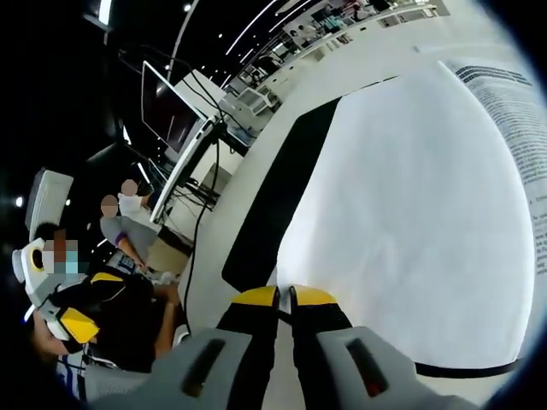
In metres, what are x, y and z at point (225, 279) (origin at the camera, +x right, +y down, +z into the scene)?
(-0.069, 0.089, 0.206)

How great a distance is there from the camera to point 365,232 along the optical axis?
0.108 metres

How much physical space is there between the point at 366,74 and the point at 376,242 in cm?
31.6

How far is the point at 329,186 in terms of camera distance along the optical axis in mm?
158

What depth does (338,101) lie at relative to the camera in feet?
0.812

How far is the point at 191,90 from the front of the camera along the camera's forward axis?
10.267ft

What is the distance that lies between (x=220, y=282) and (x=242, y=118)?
11.751ft

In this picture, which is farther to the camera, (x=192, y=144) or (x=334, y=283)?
(x=192, y=144)

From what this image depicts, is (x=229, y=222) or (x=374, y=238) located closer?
(x=374, y=238)

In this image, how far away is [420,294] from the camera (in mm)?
62

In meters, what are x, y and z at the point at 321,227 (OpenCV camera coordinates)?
(0.032, 0.015, 0.140)

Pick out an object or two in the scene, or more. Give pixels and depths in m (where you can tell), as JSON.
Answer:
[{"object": "black folder", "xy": [273, 206], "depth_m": 0.214}, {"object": "printed page", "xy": [513, 93]}, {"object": "blank turned page", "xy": [409, 223], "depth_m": 0.086}]

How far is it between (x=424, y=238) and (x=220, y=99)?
394.5 centimetres

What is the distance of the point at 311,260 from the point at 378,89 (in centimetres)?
23.5

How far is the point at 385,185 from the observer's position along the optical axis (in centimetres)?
11.3

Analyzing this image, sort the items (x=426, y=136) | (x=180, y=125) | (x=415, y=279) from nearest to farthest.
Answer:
(x=415, y=279), (x=426, y=136), (x=180, y=125)

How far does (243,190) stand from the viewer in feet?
1.053

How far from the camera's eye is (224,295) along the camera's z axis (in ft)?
0.621
